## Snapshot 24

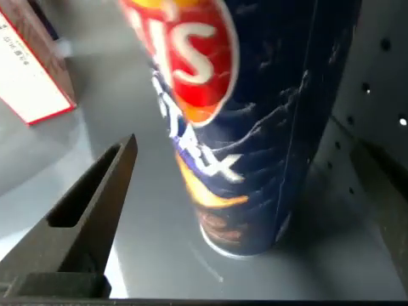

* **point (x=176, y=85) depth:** 3.1 inches.
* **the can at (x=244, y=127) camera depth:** 3.3 inches.
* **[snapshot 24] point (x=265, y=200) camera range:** 4.7 inches.
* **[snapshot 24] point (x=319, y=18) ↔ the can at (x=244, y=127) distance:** 1.4 inches.
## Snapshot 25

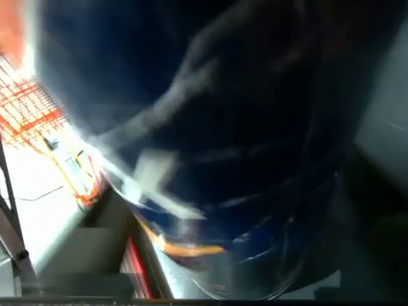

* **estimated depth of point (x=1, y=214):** 13.6 inches.
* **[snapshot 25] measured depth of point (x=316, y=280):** 5.7 inches.
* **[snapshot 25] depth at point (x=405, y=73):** 8.6 inches.
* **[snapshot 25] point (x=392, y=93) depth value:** 8.3 inches.
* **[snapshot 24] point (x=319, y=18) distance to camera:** 2.4 inches.
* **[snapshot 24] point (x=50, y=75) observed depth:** 10.4 inches.
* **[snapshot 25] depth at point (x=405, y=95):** 8.2 inches.
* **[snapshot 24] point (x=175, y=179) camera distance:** 9.5 inches.
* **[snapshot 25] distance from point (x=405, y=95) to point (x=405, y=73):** 1.0 inches.
